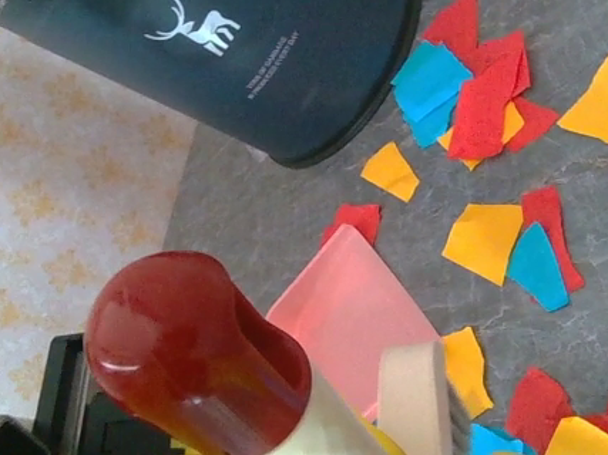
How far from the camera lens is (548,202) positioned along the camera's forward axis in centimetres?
31.7

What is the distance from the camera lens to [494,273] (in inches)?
13.09

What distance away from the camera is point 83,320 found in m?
0.760

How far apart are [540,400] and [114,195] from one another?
2.093 ft

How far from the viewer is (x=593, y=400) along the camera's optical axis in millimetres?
263

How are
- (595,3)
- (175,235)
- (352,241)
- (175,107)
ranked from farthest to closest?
(175,235) → (175,107) → (352,241) → (595,3)

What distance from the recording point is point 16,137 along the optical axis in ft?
2.325

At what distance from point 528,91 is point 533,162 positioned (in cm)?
5.2

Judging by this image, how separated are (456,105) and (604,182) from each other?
5.31 inches

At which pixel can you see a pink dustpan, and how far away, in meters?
[345, 304], 0.433 meters

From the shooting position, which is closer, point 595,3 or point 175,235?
point 595,3

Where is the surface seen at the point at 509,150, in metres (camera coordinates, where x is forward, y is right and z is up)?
(0.353, 0.132, 0.050)

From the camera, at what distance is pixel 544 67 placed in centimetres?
35.0

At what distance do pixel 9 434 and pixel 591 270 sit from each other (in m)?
0.271

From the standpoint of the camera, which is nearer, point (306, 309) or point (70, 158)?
point (306, 309)

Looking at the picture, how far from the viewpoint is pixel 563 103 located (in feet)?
1.088

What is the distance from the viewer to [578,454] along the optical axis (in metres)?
0.257

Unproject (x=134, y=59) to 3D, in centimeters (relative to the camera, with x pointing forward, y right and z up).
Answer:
(41.8, -12.0, 12.0)
